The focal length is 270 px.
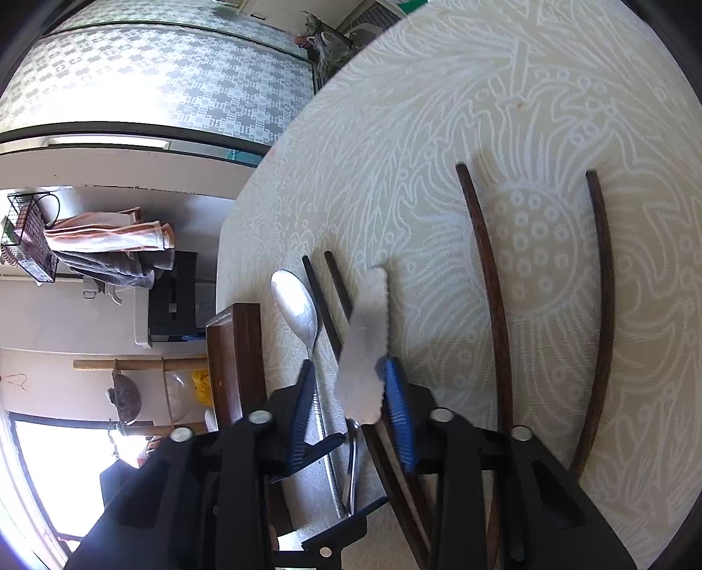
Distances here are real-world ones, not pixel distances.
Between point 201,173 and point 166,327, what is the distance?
1.873 ft

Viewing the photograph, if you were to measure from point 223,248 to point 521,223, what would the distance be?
45.5 cm

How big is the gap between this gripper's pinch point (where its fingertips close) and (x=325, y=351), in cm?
5.2

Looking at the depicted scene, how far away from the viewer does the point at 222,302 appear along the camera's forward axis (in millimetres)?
420

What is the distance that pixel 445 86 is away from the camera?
4.08 inches

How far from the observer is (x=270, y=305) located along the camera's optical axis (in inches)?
9.97

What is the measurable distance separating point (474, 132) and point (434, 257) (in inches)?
2.44

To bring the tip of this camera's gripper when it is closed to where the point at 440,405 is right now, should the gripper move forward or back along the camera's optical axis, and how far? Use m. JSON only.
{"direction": "back", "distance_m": 0.021}

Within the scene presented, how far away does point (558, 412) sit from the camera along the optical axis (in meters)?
0.067

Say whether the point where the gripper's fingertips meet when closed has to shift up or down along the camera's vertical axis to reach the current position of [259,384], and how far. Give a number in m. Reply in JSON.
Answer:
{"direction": "down", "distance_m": 0.055}

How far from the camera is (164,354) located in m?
1.087

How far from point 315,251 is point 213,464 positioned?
0.504ft

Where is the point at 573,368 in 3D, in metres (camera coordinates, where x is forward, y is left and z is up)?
(0.066, -0.076, -0.025)

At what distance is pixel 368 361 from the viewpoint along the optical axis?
137 millimetres

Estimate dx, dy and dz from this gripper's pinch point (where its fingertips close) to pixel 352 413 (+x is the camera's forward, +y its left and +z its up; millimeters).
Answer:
(12, 0, -29)

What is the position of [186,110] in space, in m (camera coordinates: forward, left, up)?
(0.650, 0.580, 0.656)

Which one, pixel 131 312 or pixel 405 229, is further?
pixel 131 312

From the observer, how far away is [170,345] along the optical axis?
111.5cm

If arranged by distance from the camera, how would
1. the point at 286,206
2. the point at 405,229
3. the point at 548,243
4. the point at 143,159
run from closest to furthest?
1. the point at 548,243
2. the point at 405,229
3. the point at 286,206
4. the point at 143,159

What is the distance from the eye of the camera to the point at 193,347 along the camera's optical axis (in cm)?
119.5

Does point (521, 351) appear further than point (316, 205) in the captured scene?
No

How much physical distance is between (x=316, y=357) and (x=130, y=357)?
1.466 meters

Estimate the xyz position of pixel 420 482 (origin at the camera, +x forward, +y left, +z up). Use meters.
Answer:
(0.109, -0.036, -0.094)

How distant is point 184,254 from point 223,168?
17.12 inches

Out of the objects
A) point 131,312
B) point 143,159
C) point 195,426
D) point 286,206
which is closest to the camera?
point 286,206

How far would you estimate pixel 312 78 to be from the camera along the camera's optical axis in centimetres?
114.1
